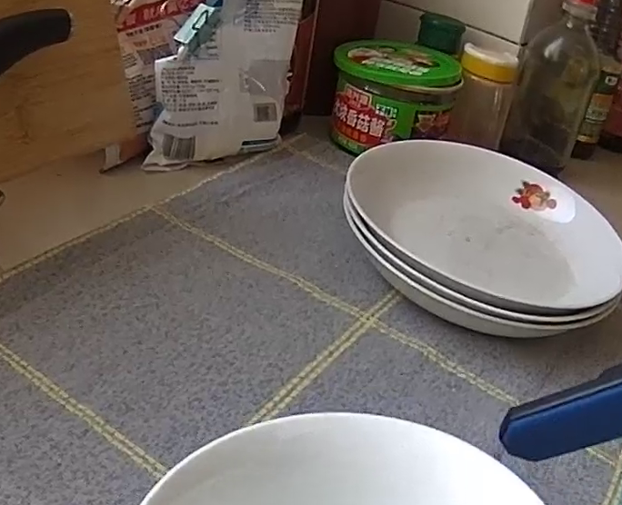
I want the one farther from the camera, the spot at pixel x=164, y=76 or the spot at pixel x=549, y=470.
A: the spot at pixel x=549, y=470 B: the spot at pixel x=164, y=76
B
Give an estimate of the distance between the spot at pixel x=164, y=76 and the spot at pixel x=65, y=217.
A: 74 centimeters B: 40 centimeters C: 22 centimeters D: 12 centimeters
D
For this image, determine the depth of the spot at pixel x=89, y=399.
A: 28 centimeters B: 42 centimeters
A
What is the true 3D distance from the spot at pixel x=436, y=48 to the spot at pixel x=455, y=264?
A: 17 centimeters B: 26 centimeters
B
